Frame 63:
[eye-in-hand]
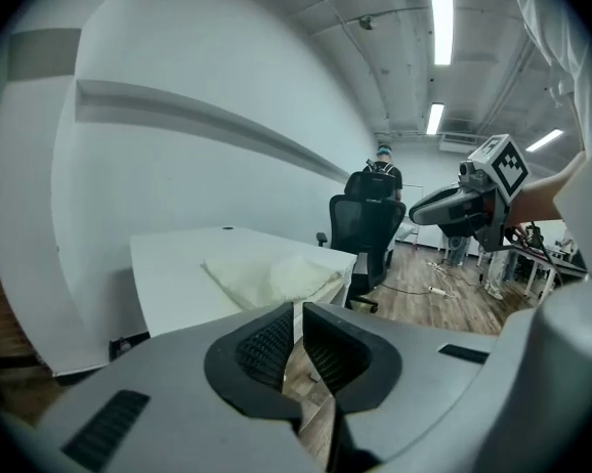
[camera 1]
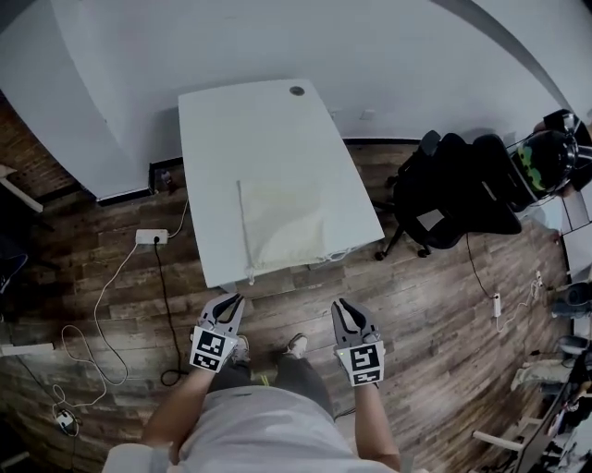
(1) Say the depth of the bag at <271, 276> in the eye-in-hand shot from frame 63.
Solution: 11.9in
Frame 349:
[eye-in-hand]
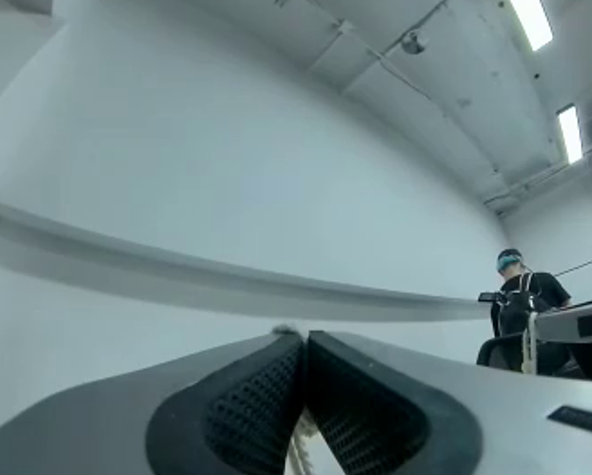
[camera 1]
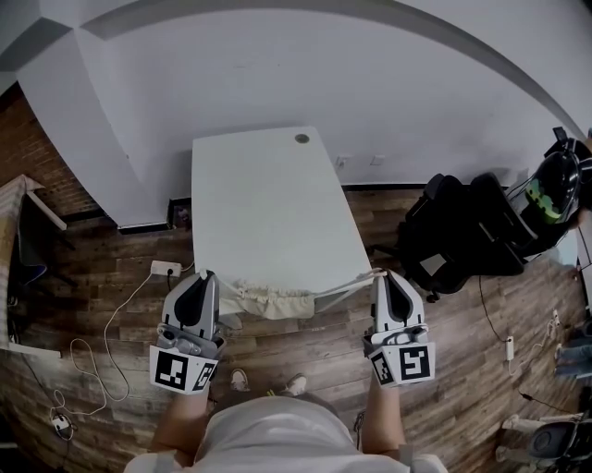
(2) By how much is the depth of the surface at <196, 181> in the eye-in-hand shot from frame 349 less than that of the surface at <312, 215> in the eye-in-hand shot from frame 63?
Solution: 40.0in
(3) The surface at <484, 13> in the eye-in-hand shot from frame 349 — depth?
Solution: 62.8in
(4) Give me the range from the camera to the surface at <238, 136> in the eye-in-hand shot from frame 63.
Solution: 40.2in
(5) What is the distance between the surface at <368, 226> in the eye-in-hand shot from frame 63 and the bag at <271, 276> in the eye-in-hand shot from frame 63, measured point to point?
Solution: 35.0in
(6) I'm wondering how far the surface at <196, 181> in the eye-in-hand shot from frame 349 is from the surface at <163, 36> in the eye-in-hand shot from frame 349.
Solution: 35.9in
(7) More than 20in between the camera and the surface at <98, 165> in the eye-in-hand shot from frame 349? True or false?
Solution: True
